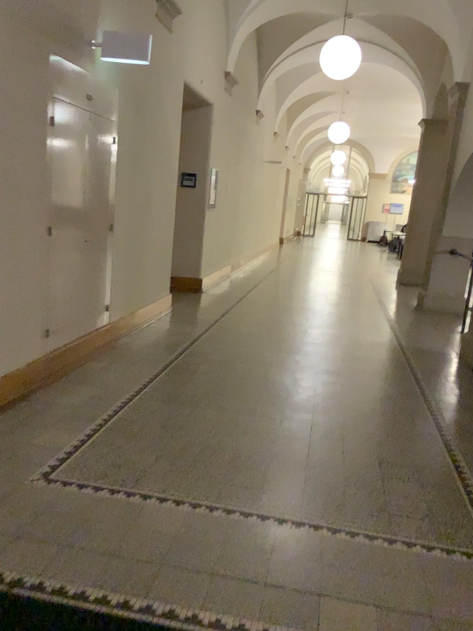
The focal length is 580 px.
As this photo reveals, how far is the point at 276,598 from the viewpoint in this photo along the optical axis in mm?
2069

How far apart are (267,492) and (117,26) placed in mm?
3790

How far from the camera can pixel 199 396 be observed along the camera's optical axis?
4041 millimetres

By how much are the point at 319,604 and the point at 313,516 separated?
1.90 ft

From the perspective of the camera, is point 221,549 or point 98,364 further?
point 98,364

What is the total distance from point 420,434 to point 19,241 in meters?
2.80

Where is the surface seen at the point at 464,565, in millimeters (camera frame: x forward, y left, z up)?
(2378, -927, -1020)

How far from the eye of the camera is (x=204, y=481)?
2865 millimetres

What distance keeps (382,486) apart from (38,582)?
1.73 meters

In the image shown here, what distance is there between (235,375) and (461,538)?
231 cm

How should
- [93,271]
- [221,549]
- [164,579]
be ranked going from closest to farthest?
[164,579] → [221,549] → [93,271]

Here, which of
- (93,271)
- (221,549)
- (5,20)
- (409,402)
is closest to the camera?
(221,549)

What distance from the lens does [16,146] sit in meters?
3.36

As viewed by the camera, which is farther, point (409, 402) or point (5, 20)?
point (409, 402)

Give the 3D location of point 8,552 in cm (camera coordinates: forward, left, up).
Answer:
(218, 86, -89)

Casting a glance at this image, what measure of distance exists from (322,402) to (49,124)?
8.69 ft

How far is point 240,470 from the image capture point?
3010 millimetres

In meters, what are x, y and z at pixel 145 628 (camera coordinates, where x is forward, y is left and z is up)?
(1.86, 0.29, -1.01)

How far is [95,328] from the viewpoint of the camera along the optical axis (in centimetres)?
490

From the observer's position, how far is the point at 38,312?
152 inches

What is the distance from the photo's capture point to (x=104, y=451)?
10.2 ft

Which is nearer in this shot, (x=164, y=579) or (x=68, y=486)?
(x=164, y=579)

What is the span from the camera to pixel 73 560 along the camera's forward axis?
2163mm
